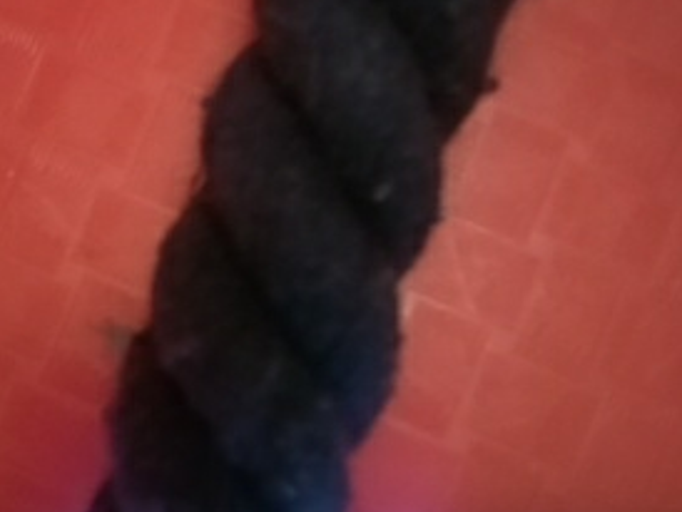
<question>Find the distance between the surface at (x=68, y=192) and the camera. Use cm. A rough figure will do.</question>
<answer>7 cm</answer>
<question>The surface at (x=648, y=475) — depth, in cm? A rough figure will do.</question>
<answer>7 cm</answer>
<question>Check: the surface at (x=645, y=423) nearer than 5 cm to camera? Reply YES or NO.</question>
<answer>NO</answer>
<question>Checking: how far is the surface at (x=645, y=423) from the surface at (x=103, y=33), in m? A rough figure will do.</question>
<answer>0.06 m</answer>
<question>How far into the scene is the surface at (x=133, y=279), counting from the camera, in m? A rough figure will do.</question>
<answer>0.07 m</answer>
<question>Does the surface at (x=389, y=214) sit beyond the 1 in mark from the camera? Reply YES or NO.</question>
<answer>YES</answer>
